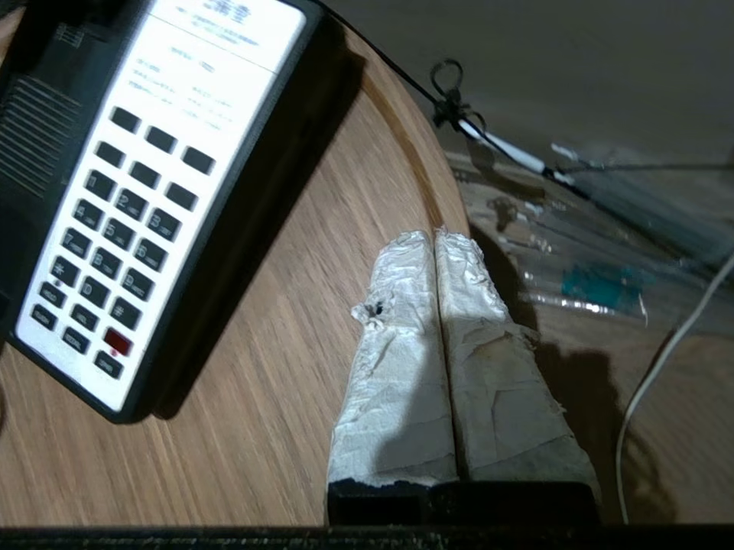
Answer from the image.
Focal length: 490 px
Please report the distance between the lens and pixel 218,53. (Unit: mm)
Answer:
217 mm or so.
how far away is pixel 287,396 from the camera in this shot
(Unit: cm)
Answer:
I'd estimate 24.6 cm.
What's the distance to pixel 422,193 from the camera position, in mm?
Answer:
Its depth is about 235 mm.
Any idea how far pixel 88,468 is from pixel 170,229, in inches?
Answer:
About 5.8 in apart.
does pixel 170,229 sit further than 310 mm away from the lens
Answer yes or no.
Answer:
No
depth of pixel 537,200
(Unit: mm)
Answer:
Around 737 mm.
